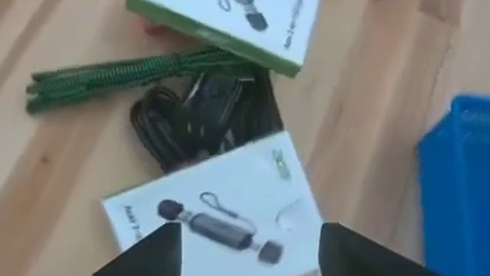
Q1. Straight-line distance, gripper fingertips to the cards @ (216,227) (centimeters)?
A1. Around 14.6 centimetres to the cards @ (216,227).

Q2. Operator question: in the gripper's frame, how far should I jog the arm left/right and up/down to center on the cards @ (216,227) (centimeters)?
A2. Go 0.7 centimetres left and 6.8 centimetres down.

